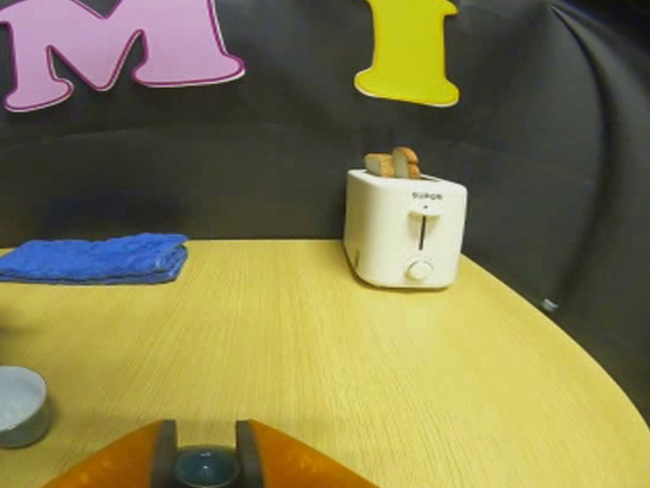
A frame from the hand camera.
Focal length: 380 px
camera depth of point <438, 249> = 18.0 inches.
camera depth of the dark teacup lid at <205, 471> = 3.8 inches.
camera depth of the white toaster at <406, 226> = 17.3 inches.
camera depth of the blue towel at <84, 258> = 19.0 inches.
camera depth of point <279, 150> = 22.2 inches.
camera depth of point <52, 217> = 20.4 inches.
